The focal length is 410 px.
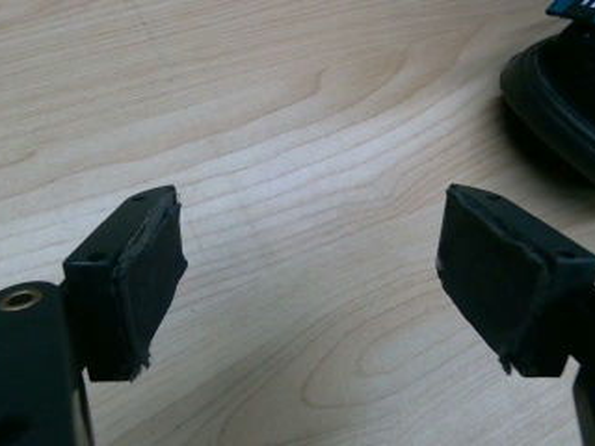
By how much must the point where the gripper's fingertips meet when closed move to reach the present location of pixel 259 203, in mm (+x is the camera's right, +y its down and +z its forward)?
(-17, -3, 56)

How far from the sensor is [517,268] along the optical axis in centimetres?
7.8

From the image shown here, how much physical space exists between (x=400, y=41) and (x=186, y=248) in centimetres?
16.0

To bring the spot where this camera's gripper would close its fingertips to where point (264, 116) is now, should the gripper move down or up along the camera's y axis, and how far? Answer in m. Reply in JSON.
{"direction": "up", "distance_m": 0.044}

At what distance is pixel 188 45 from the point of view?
0.646ft

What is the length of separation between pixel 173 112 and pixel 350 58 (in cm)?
9.4

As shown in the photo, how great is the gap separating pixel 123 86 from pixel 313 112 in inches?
3.44

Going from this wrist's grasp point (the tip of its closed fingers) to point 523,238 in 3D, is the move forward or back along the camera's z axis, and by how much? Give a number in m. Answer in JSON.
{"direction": "back", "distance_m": 0.029}

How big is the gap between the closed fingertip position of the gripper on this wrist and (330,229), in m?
0.057

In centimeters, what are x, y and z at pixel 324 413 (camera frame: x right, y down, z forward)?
(0.9, 6.3, 13.3)

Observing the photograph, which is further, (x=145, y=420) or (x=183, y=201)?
(x=183, y=201)

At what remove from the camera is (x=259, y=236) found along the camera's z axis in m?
0.157

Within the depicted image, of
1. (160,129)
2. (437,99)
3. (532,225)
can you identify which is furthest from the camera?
(437,99)

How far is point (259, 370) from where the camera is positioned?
5.34 inches

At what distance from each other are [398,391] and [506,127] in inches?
5.49

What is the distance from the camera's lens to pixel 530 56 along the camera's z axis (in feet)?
0.598

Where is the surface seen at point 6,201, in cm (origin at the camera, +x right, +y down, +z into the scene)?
(-11.1, -0.8, 14.9)

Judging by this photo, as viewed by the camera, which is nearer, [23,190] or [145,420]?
[145,420]

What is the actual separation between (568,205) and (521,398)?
92 millimetres

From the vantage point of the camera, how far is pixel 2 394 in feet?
0.164

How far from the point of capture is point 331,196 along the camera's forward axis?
0.170m

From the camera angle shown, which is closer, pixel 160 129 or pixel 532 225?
pixel 532 225

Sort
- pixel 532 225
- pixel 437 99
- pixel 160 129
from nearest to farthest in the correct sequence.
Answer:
pixel 532 225, pixel 160 129, pixel 437 99

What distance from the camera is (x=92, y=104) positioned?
0.174m

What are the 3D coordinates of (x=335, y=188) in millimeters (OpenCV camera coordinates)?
(16, -15, 172)

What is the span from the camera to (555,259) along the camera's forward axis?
0.071 metres

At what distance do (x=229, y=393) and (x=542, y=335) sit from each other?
3.71 inches
